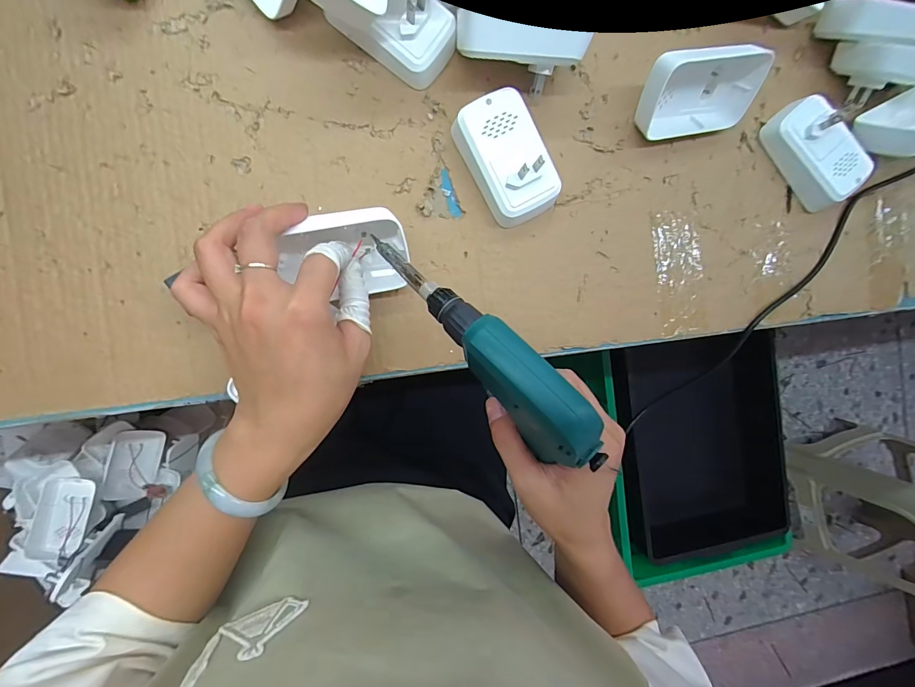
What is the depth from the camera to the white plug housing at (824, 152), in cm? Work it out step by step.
Opposite edges: (783, 107), (850, 197)
Real span parallel to the image plane ~ 9.8 cm
Span in the image = sqrt((850 - 783)**2 + (197 - 107)**2) = 112 px
Focal length ~ 390 px
Depth = focal length * real span / span in the image = 390 * 9.8 / 112 = 34.1 cm
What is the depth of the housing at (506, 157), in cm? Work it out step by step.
Opposite edges: (477, 98), (536, 216)
Real span parallel to the image plane ~ 10.3 cm
Span in the image = sqrt((536 - 477)**2 + (216 - 98)**2) = 132 px
Depth = focal length * real span / span in the image = 390 * 10.3 / 132 = 30.4 cm
